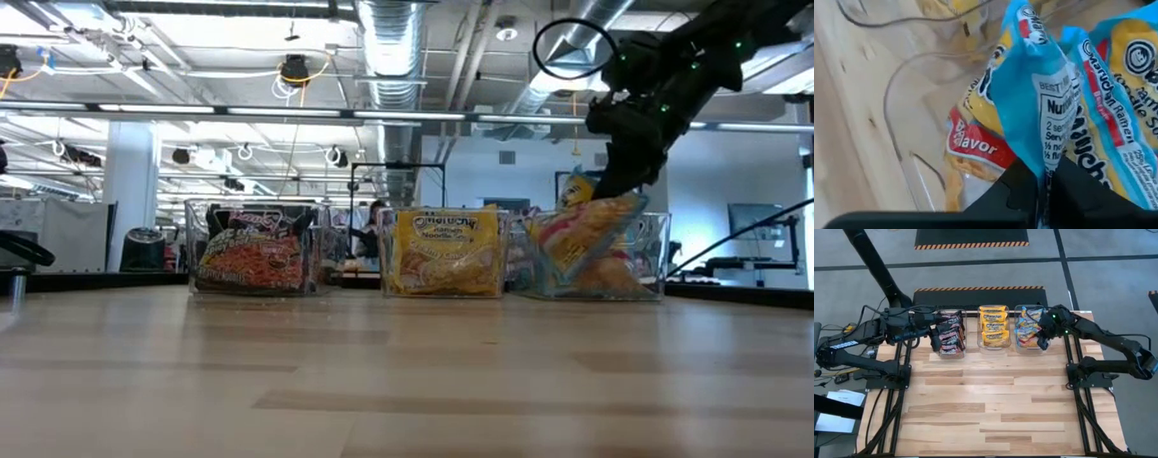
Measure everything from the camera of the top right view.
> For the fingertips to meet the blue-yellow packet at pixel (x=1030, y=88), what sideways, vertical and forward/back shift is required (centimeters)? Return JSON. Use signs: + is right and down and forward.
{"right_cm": -0.5, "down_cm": -3.4, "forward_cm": -1.5}
